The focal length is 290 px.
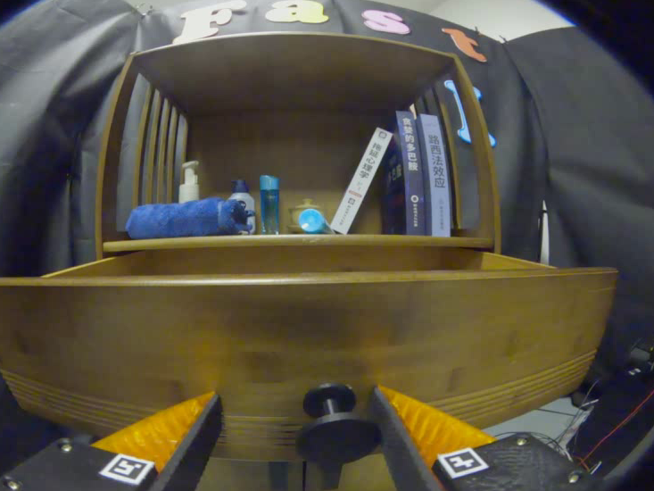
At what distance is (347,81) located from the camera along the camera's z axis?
51.4 cm

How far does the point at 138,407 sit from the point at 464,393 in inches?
7.72

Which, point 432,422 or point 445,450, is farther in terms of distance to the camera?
point 432,422

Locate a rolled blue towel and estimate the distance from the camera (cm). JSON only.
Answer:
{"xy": [185, 218], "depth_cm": 37.0}

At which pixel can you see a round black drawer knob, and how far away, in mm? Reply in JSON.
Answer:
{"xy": [333, 425], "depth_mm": 101}

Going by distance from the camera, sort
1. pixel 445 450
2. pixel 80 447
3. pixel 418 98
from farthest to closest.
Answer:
pixel 418 98, pixel 445 450, pixel 80 447

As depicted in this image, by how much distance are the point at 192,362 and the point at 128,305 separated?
0.044 meters

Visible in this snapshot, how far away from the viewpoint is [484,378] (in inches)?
5.68

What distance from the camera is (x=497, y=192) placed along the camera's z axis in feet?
1.223

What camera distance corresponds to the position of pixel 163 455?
0.204ft

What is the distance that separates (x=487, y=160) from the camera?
0.374m

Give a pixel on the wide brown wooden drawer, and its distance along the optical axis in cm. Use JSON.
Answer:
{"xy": [288, 327], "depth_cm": 12.3}

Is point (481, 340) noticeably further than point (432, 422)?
Yes

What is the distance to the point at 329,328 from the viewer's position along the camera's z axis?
0.126 metres

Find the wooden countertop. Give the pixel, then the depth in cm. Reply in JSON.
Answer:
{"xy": [298, 242], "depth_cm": 34.0}

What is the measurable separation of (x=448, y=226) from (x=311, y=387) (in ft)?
1.373

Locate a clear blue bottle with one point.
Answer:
[269, 203]

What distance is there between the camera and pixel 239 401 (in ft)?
0.404

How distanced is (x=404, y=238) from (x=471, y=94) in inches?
12.41

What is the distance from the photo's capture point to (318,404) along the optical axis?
124mm

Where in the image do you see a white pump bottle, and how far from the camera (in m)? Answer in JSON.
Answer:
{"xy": [188, 182], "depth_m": 0.557}

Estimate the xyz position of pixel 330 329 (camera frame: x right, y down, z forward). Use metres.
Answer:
(0.002, 0.043, 0.126)

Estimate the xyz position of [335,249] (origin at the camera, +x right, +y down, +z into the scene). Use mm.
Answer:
(10, 5, 365)
